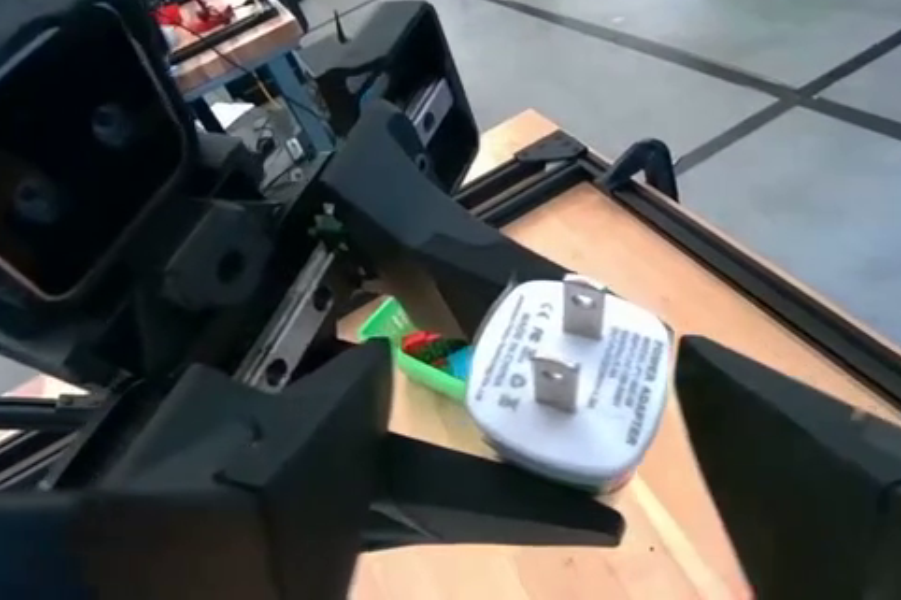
Checking: how far is the plug adapter located at (x=569, y=378) from my camera right now?
A. 152 millimeters
B. 56 millimeters
C. 250 millimeters
D. 92 millimeters
D
What side-to-side motion aligns the claw with the plug adapter located at (x=569, y=378)?
Right 2 millimeters
